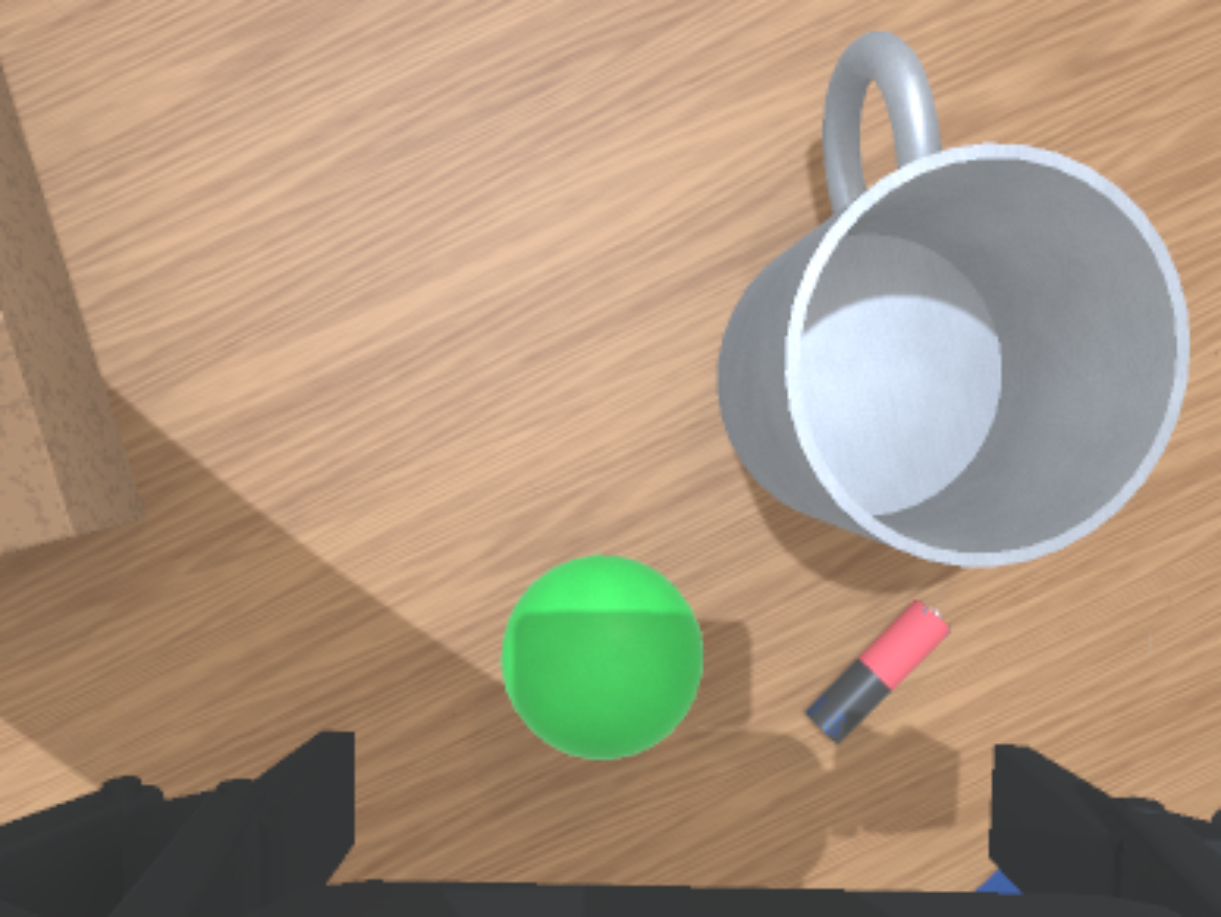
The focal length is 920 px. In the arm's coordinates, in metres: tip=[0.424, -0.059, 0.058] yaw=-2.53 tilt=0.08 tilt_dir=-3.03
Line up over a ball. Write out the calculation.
Ball: at (601, 657)
Spot straight below the gripper: (634, 671)
Offset right in the picture: about -0.009 m
Offset up in the picture: about 0.004 m
Picture right, in the arm's axes = (cos(yaw), sin(yaw)) = (cos(-2.53), sin(-2.53)) = (-0.819, -0.574)
Picture up, in the arm's axes = (-sin(yaw), cos(yaw)) = (0.574, -0.819)
Move = offset right * picture right + offset up * picture up = -0.009 * (-0.819, -0.574) + 0.004 * (0.574, -0.819) = (0.010, 0.002) m
Target = tip + move = (0.424, -0.059) + (0.010, 0.002) = (0.434, -0.057) m
Length of the move = sqrt(0.010^2 + 0.002^2) = 0.010 m
Lined up already (within 0.02 m)? 0.010 < 0.02, so yes
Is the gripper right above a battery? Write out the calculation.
Battery: at (877, 670)
Spot straight below the gripper: (634, 671)
Offset right in the picture: about 0.079 m
Offset up in the picture: about -0.011 m
Picture right, in the arm's axes = (cos(yaw), sin(yaw)) = (cos(-2.53), sin(-2.53)) = (-0.819, -0.574)
Picture up, in the arm's axes = (-sin(yaw), cos(yaw)) = (0.574, -0.819)
Move = offset right * picture right + offset up * picture up = 0.079 * (-0.819, -0.574) + (-0.011) * (0.574, -0.819) = (-0.071, -0.036) m
Target = tip + move = (0.424, -0.059) + (-0.071, -0.036) = (0.353, -0.095) m
Length of the move = sqrt((-0.071)^2 + (-0.036)^2) = 0.080 m
Lined up (within 0.02 m)? 0.080 >= 0.02, so no
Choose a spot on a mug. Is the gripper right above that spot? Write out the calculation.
Mug: at (955, 340)
Spot straight below the gripper: (634, 671)
Offset right in the picture: about 0.101 m
Offset up in the picture: about 0.089 m
Picture right, in the arm's axes = (cos(yaw), sin(yaw)) = (cos(-2.53), sin(-2.53)) = (-0.819, -0.574)
Picture up, in the arm's axes = (-sin(yaw), cos(yaw)) = (0.574, -0.819)
Move = offset right * picture right + offset up * picture up = 0.101 * (-0.819, -0.574) + 0.089 * (0.574, -0.819) = (-0.032, -0.131) m
Target = tip + move = (0.424, -0.059) + (-0.032, -0.131) = (0.392, -0.190) m
Length of the move = sqrt((-0.032)^2 + (-0.131)^2) = 0.135 m
Lined up (within 0.02 m)? 0.135 >= 0.02, so no
